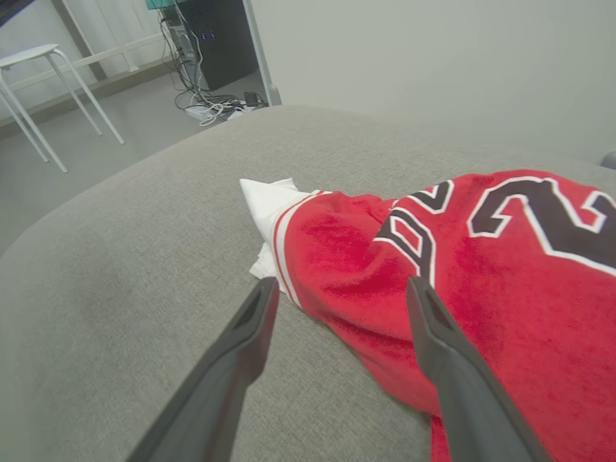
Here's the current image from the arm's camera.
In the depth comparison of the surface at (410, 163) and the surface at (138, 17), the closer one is the surface at (410, 163).
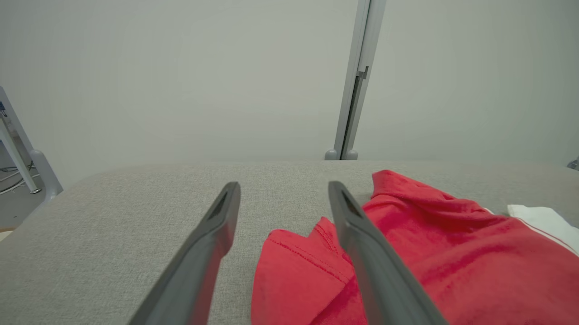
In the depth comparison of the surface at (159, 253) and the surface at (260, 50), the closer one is the surface at (159, 253).
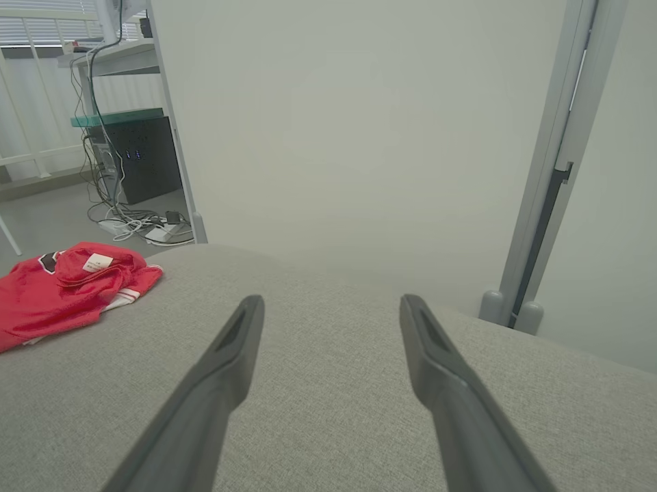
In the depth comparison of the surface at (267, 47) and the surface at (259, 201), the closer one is the surface at (267, 47).
